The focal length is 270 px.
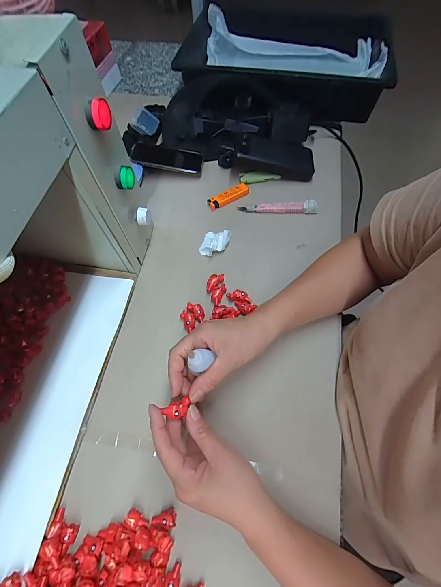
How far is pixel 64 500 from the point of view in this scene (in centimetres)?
31.5

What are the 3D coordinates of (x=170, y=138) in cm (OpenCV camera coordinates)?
(-10.9, -33.7, 59.2)

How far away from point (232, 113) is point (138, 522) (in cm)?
71.8

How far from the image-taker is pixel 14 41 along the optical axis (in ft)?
0.75

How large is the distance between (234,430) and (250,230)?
1.070 feet

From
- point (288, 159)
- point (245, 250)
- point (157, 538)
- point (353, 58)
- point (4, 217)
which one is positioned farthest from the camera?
point (353, 58)

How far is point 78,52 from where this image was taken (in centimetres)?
25.4

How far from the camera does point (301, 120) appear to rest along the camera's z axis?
556 millimetres

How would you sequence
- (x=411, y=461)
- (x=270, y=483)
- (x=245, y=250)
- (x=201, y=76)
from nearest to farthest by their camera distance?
(x=411, y=461) < (x=270, y=483) < (x=245, y=250) < (x=201, y=76)

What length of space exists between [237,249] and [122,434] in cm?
32.4

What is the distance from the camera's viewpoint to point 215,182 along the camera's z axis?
555 millimetres

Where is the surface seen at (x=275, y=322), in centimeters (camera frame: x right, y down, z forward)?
(6.6, 3.5, 32.8)

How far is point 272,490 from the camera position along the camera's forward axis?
12.28 inches

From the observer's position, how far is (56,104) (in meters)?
0.23

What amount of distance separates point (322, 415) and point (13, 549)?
0.37 m

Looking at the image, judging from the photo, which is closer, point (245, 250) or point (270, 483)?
point (270, 483)

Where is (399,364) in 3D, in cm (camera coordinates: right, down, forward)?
(17.1, 6.8, 26.0)

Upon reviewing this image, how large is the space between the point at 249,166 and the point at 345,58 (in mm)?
753

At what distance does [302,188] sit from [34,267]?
49.6 cm

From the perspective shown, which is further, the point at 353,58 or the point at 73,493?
the point at 353,58

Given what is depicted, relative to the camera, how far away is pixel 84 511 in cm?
31.1

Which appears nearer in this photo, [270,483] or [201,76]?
[270,483]

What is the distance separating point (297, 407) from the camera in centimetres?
35.9
